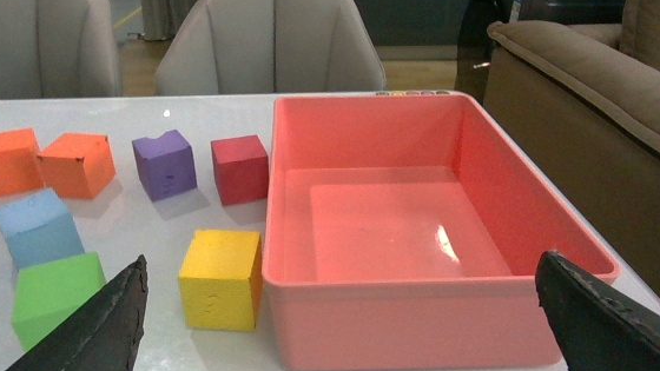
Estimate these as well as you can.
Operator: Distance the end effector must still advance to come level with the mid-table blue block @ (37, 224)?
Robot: 10.7 inches
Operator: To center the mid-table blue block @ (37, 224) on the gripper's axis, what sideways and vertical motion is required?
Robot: 9.5 inches left / 7.8 inches down
